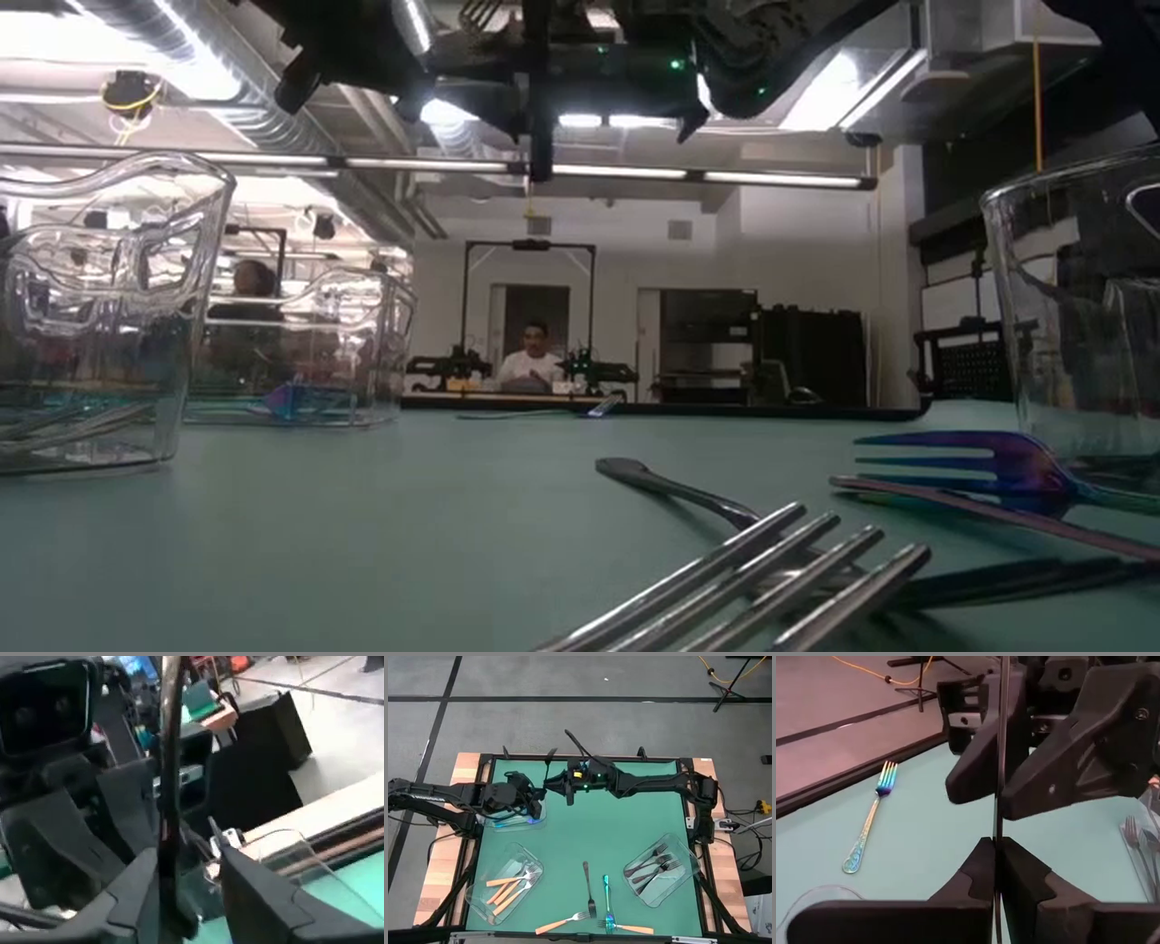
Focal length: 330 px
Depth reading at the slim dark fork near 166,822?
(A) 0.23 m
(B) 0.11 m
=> B
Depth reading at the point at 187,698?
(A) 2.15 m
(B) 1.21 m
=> A
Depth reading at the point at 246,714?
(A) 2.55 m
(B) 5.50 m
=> A
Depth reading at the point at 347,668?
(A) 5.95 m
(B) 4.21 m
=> B
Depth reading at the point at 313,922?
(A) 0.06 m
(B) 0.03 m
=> A
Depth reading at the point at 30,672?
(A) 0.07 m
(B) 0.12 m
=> B
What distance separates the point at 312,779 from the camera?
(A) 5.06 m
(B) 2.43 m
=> B
